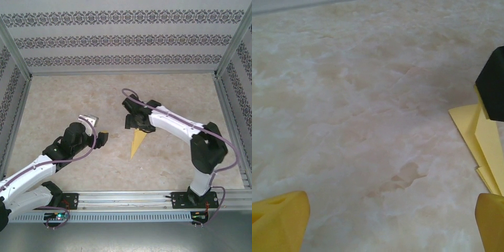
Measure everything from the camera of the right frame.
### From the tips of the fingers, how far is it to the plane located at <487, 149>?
9.4 inches

